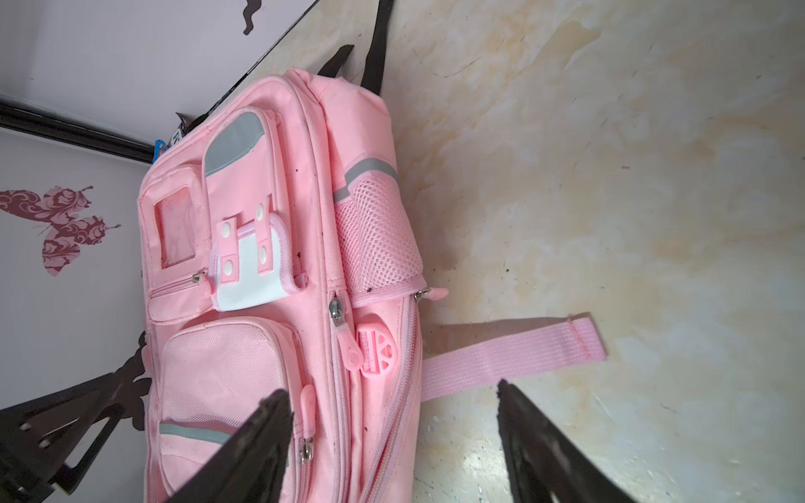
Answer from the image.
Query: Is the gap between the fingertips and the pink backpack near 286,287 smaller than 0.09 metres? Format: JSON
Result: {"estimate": false}
